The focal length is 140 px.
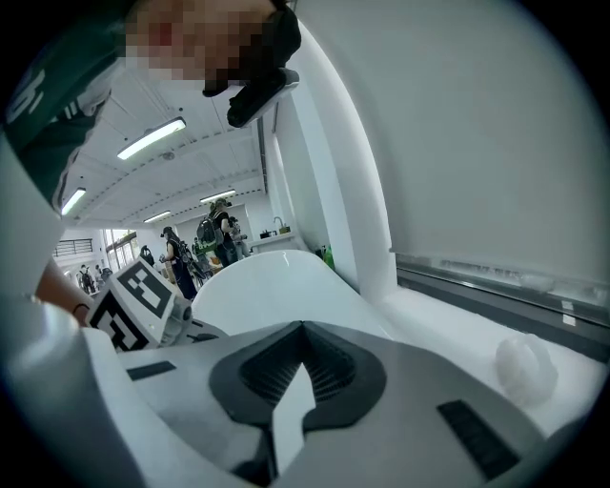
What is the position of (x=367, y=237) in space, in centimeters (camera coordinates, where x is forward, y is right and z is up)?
(49.0, 22.1, 4.2)

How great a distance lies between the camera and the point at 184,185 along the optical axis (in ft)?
8.848

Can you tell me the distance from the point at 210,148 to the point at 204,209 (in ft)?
8.884

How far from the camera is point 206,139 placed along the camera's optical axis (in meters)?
1.709

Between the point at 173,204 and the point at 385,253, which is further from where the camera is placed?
the point at 173,204

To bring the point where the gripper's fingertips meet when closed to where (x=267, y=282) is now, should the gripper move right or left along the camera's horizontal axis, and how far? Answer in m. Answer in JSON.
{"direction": "left", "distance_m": 0.223}

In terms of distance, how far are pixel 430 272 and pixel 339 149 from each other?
0.623 metres

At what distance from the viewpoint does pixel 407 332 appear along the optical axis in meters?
0.339

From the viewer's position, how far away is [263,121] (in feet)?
5.373

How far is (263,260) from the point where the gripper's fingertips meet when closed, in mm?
861

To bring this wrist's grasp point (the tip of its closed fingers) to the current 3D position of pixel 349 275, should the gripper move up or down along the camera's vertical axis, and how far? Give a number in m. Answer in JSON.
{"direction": "down", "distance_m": 0.052}

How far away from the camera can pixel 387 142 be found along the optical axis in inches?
14.74

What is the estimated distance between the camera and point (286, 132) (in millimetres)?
1310

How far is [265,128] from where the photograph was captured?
5.724 ft

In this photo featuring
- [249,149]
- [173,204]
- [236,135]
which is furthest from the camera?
[173,204]

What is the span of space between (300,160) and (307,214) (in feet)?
1.711

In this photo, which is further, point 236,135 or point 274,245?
point 236,135

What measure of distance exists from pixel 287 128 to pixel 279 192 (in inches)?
33.27

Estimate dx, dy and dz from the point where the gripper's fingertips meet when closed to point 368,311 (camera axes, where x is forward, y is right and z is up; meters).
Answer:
(0.238, 0.172, -0.109)

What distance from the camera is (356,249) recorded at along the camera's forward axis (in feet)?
1.590

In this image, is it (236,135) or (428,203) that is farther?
(236,135)

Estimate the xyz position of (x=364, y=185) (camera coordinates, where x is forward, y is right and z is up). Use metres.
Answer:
(0.473, 0.212, 0.231)

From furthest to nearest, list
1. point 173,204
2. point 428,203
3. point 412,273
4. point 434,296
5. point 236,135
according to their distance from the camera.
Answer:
point 173,204 > point 236,135 > point 412,273 > point 434,296 > point 428,203

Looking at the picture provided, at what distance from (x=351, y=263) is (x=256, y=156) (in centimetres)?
308.2

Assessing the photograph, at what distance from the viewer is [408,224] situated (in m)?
0.406

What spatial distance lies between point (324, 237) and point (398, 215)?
2.373ft

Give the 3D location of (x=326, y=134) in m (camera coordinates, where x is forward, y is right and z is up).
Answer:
(0.434, 0.075, 0.411)
